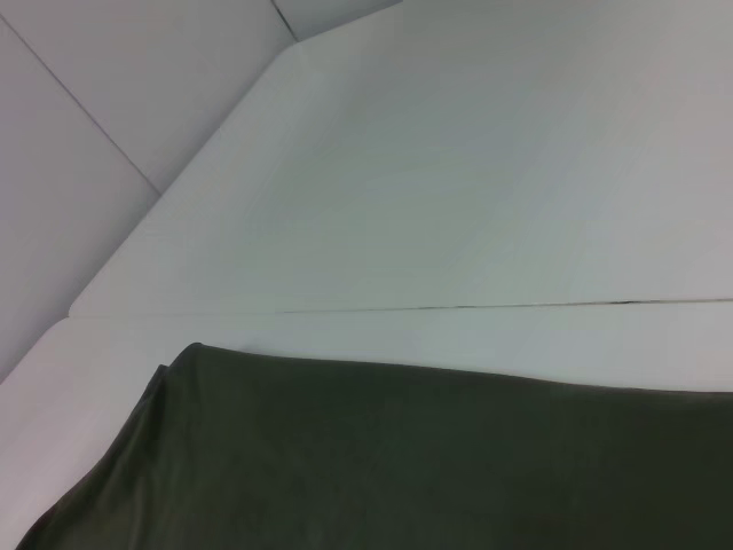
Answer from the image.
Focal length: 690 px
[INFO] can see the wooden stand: no
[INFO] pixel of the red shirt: not visible
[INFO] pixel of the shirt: [401, 460]
